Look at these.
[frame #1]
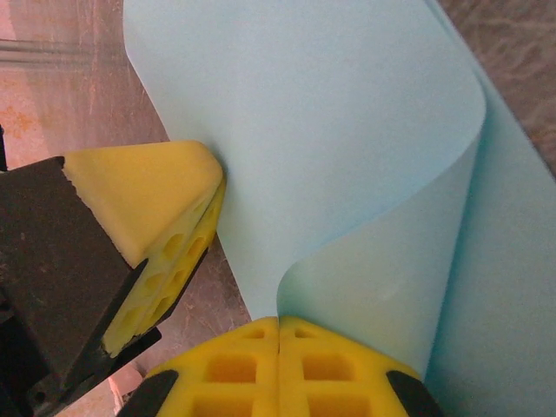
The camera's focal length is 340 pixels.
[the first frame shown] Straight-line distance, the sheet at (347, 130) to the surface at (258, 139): 3.2 cm.
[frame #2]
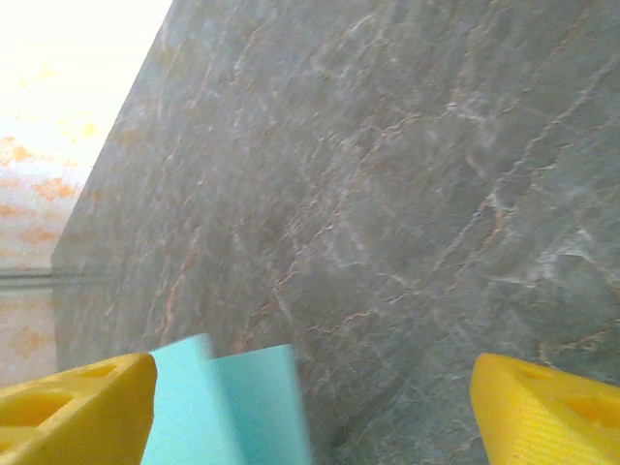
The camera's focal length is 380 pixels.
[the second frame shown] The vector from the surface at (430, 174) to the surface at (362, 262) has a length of 5.4 cm.
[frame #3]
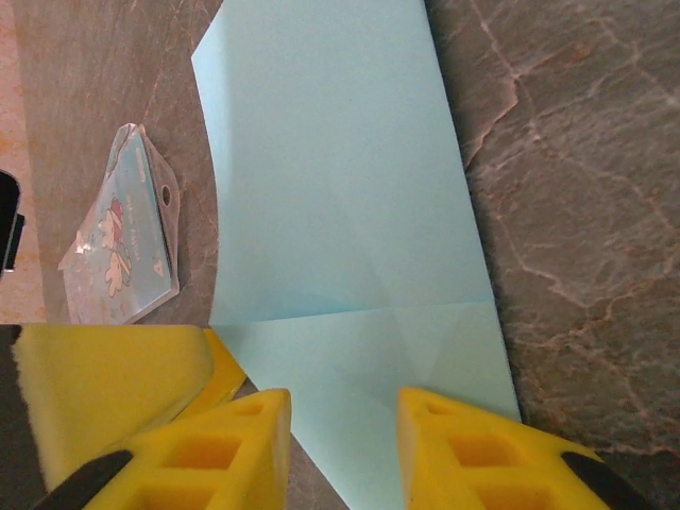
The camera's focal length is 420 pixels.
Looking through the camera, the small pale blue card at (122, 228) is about 21.9 cm away.
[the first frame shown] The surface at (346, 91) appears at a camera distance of 6.8 cm.
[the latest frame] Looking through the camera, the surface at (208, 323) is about 16.6 cm away.
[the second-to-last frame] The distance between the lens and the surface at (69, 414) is 6.3 cm.
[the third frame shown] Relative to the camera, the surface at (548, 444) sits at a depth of 6.6 cm.
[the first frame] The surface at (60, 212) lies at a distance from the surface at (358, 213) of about 7.3 cm.
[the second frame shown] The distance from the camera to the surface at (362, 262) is 19.1 cm.
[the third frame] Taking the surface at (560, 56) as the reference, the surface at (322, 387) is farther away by 4.7 cm.
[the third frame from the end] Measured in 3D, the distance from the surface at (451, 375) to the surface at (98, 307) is 7.9 cm.
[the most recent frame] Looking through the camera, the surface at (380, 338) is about 9.9 cm away.
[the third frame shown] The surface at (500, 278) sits 7.9 cm from the camera.
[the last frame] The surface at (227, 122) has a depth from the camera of 14.4 cm.
